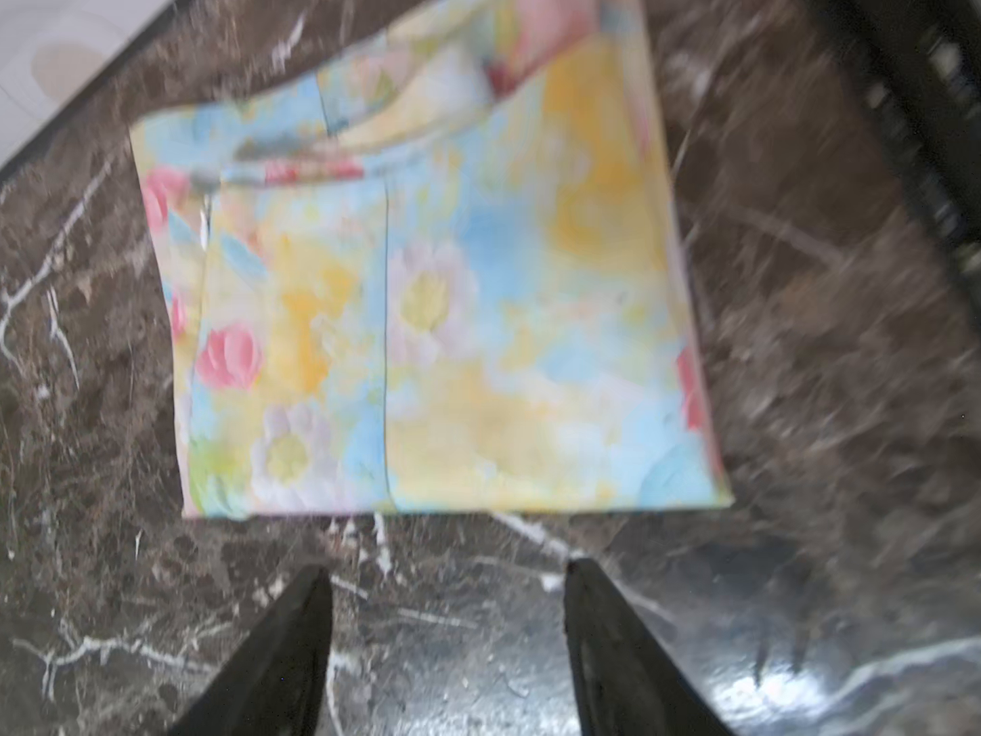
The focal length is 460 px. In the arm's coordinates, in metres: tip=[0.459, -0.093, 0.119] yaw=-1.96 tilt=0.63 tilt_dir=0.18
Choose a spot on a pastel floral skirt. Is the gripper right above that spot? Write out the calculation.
Pastel floral skirt: pixel (415, 235)
Where the gripper would land: (526, 486)
Gap right in the picture ≈ -0.046 m
Gap up in the picture ≈ 0.091 m
Picture right, in the arm's axes = (cos(yaw), sin(yaw)) = (cos(-1.96), sin(-1.96)) = (-0.379, -0.925)
Picture up, in the arm's axes = (-sin(yaw), cos(yaw)) = (0.925, -0.379)
Move = gap right × picture right + gap up × picture up = -0.046 × (-0.379, -0.925) + 0.091 × (0.925, -0.379) = (0.102, 0.008) m
New position = tip + move = (0.459, -0.093) + (0.102, 0.008) = (0.561, -0.085) m
Distance to move = √(0.102² + 0.008²) = 0.102 m
Lined up (within 0.02 m)? 0.102 ≥ 0.02, so no
